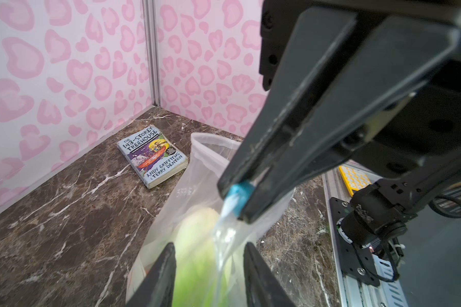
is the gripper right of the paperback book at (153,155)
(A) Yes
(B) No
A
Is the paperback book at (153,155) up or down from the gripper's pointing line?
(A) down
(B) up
A
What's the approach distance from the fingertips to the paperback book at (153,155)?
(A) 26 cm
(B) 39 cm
B
